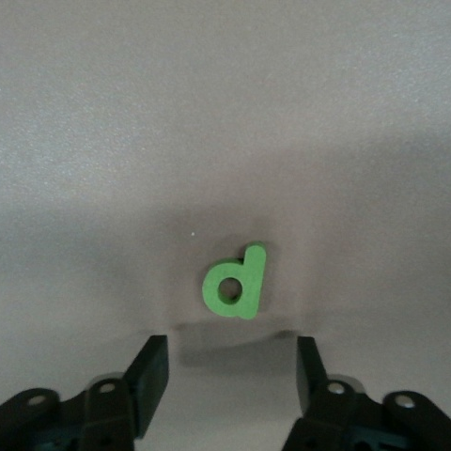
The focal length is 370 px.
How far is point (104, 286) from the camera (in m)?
0.159
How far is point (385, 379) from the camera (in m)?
0.163
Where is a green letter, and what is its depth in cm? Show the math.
Position in the image: (247, 272)
Edge pixels: (208, 274), (261, 282)
Span in the image = √((261 - 208)² + (282 - 274)²) = 54 px
Physical span ≈ 2.2 cm
Depth = focal length · physical span / span in the image = 370 · 2.2 / 54 = 15.1 cm
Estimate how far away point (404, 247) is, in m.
0.152
